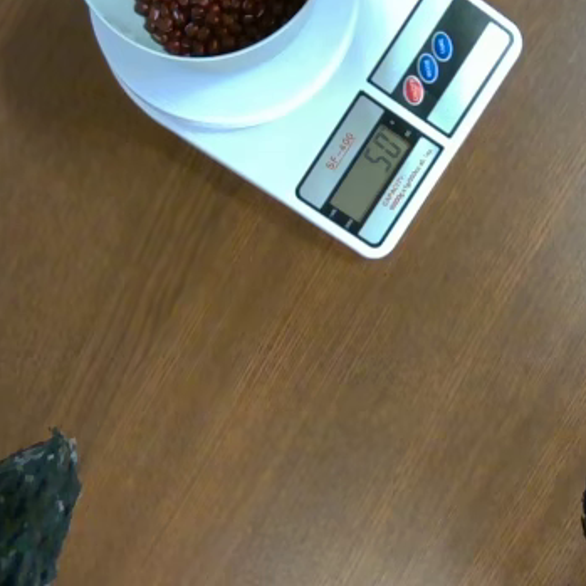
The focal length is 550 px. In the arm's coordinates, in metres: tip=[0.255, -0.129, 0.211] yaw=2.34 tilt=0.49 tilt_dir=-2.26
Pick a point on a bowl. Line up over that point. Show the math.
Bowl: pixel (251, 56)
Where the gripper would land: (361, 354)
Error right in the image ≈ -0.050 m
Error up in the image ≈ 0.140 m
Image right, in the arm's axes = (cos(yaw), sin(yaw)) = (cos(2.34), sin(2.34)) = (-0.696, 0.718)
Image up, in the arm's axes = (-sin(yaw), cos(yaw)) = (-0.718, -0.696)
Move = error right × image right + error up × image up = -0.050 × (-0.696, 0.718) + 0.140 × (-0.718, -0.696) = (-0.066, -0.133) m
Goal = tip + move = (0.255, -0.129) + (-0.066, -0.133) = (0.189, -0.262) m
Distance to move = √((-0.066)² + (-0.133)²) = 0.148 m
Lined up to begin with (within 0.02 m)? 0.148 ≥ 0.02, so no
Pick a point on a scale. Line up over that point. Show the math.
Scale: pixel (336, 123)
Where the gripper would land: (361, 354)
Error right in the image ≈ -0.014 m
Error up in the image ≈ 0.126 m
Image right, in the arm's axes = (cos(yaw), sin(yaw)) = (cos(2.34), sin(2.34)) = (-0.696, 0.718)
Image up, in the arm's axes = (-sin(yaw), cos(yaw)) = (-0.718, -0.696)
Move = error right × image right + error up × image up = -0.014 × (-0.696, 0.718) + 0.126 × (-0.718, -0.696) = (-0.081, -0.098) m
Goal = tip + move = (0.255, -0.129) + (-0.081, -0.098) = (0.174, -0.227) m
Distance to move = √((-0.081)² + (-0.098)²) = 0.127 m
Lined up to begin with (within 0.02 m)? 0.127 ≥ 0.02, so no
